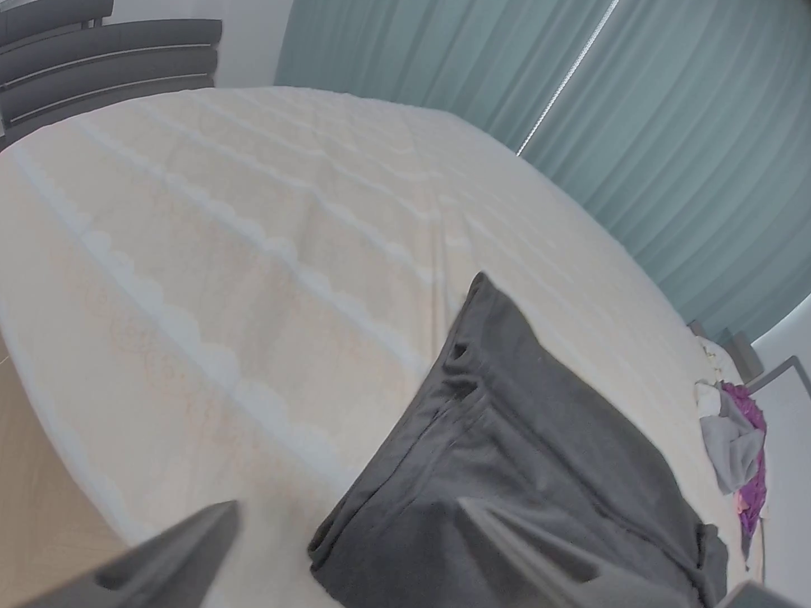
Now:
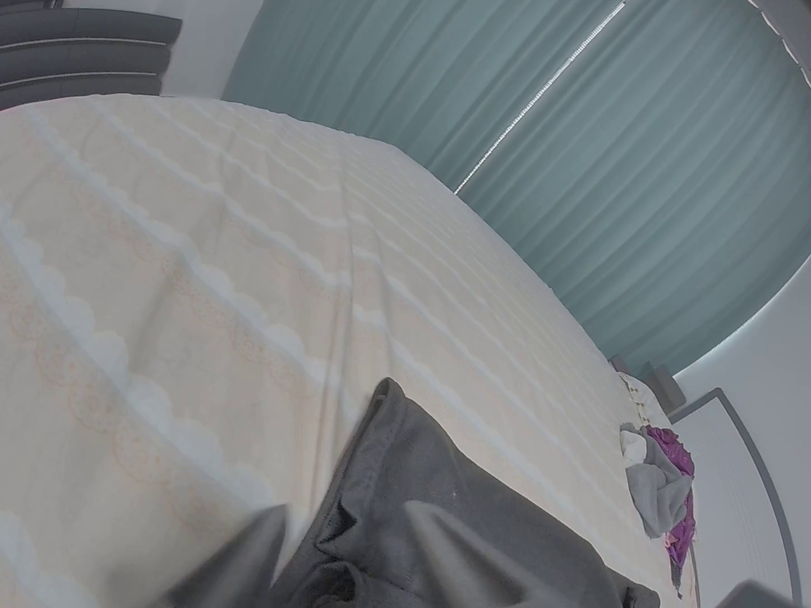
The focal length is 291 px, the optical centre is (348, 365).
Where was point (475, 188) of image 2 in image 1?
[537, 148]
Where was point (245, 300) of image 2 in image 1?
[365, 226]
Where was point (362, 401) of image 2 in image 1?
[461, 294]
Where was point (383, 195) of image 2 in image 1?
[451, 156]
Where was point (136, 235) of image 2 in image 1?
[274, 184]
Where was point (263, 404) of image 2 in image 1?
[392, 289]
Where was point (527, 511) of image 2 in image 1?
[601, 400]
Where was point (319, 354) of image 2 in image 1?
[425, 263]
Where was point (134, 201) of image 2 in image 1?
[263, 163]
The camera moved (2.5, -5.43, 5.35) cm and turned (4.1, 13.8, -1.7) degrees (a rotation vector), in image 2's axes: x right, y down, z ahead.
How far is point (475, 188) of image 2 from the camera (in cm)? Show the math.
Same point in image 1: (537, 148)
Lens distortion: too large to triangulate
Depth by eye ≈ 122.9 cm
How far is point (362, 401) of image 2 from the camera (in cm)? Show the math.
Same point in image 1: (461, 294)
Lens distortion: small
Without the rotation = (461, 294) rotated by (-4.1, -13.8, 1.7) degrees = (386, 321)
Shift in y = 321 − 401 = -80 px
Pixels from centre = 321 − 365 = -44 px
Depth = (focal length × move down − pixels from centre × move ahead) / shift = (291 × (-5.43) − (-44) × 5.35) / (-80) = (-1580.13 − (-235.4)) / (-80) = -1344.73 / (-80) = 16.8 cm
